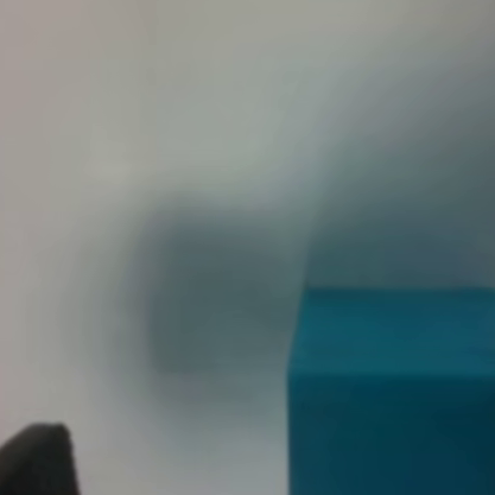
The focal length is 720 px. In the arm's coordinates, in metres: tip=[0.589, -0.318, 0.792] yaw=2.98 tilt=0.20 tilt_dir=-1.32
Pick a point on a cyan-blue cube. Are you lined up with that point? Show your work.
Cyan-blue cube: pixel (420, 410)
Going straight down, the gripper lands at: (326, 449)
Gap right in the image ≈ 0.013 m
Gap up in the image ≈ 0.011 m
Image right, in the arm's axes = (cos(yaw), sin(yaw)) = (cos(2.98), sin(2.98)) = (-0.987, 0.161)
Image up, in the arm's axes = (-sin(yaw), cos(yaw)) = (-0.161, -0.987)
Move = gap right × image right + gap up × image up = 0.013 × (-0.987, 0.161) + 0.011 × (-0.161, -0.987) = (-0.015, -0.009) m
Target = tip + move = (0.589, -0.318) + (-0.015, -0.009) = (0.574, -0.327) m
Distance to move = √((-0.015)² + (-0.009)²) = 0.017 m
Lined up (within 0.02 m)? 0.017 < 0.02, so yes
